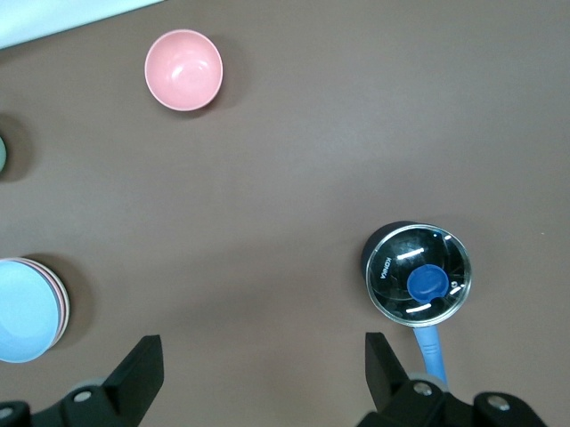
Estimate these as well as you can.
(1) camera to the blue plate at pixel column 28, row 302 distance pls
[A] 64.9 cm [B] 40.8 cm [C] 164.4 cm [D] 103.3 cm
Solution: A
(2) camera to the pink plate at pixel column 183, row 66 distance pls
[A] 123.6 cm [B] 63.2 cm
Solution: B
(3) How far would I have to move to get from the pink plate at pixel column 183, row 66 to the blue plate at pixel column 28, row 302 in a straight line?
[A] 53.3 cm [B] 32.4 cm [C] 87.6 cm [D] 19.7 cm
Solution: A
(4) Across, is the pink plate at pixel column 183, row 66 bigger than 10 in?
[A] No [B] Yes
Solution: A
